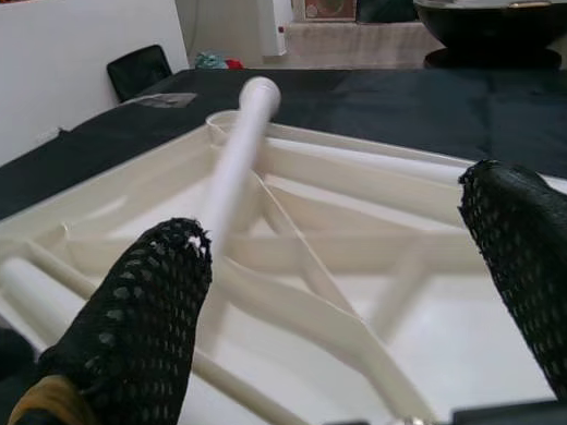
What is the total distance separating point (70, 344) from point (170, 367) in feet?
0.06

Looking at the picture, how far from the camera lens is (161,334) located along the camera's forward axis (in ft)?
0.24

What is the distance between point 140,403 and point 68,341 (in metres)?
0.01

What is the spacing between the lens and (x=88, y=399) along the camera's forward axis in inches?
2.35

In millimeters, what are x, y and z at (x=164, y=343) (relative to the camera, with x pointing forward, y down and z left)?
(75, 22, 20)

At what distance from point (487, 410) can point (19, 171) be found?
1.907 feet

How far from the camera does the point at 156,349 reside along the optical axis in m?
0.07

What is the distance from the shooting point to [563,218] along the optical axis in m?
0.07

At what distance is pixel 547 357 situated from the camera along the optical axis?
0.230ft

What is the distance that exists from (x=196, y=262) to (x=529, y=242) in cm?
6.4

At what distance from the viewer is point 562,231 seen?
0.227 feet

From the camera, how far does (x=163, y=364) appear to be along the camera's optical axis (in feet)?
0.24

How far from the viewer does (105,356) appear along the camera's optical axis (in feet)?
0.20

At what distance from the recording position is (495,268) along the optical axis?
8.6cm

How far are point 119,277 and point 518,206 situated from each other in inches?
2.86

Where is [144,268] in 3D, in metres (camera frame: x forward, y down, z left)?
(0.079, 0.010, 0.025)

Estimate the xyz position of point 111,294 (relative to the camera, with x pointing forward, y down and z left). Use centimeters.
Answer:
(7.3, 1.3, 2.8)

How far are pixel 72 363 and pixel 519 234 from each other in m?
0.07
